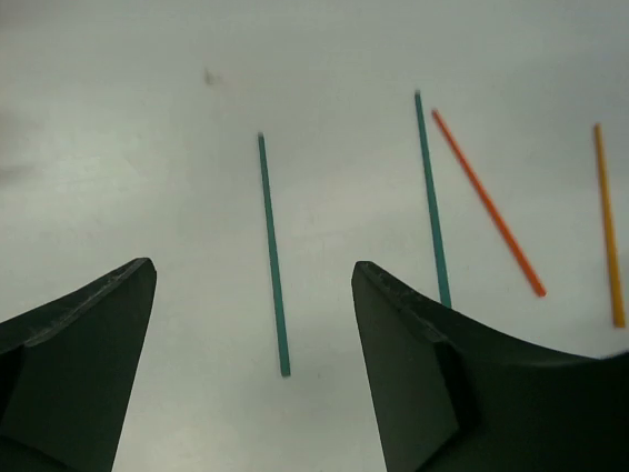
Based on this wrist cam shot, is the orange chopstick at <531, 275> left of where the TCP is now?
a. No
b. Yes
a.
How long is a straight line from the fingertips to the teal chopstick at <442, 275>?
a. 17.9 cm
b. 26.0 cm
b.
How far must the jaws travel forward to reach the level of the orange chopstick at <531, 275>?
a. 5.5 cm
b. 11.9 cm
b.
